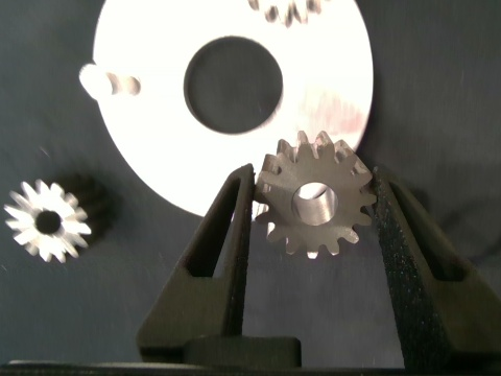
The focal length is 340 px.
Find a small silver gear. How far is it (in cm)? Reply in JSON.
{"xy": [48, 225], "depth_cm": 17.2}
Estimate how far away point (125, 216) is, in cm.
19.4
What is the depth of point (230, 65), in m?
0.172
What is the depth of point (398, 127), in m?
0.178
